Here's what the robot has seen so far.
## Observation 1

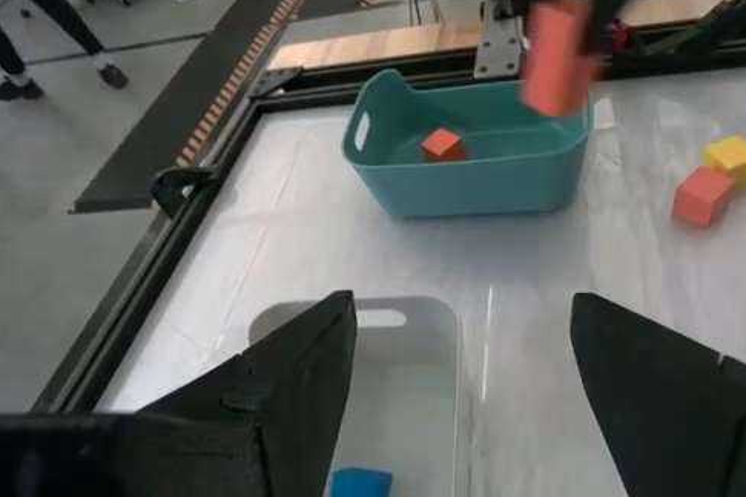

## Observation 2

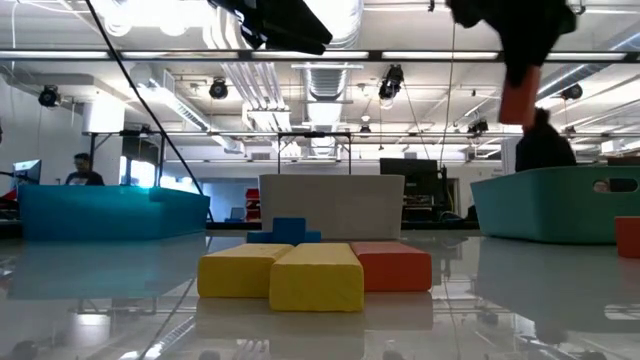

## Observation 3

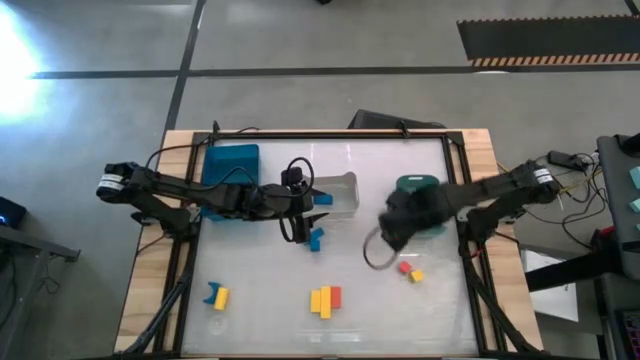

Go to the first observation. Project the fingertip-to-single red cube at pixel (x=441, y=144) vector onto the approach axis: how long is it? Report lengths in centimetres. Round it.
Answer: 36 centimeters
